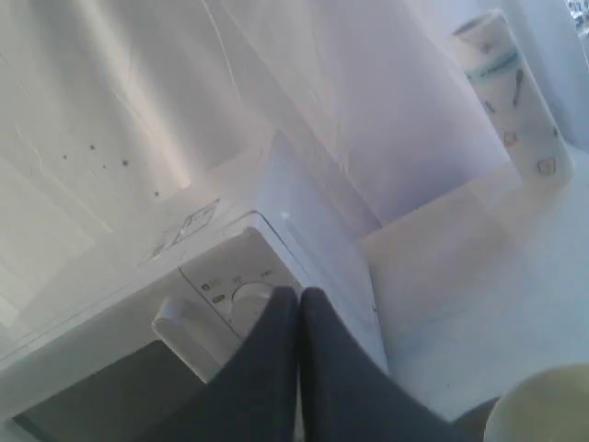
* **measured depth of pixel x=306, y=239:** 0.470 m
* **distance to pixel x=165, y=186 minus distance to pixel x=122, y=360:** 0.342 m
* **distance from camera to pixel x=250, y=192:** 0.446 m
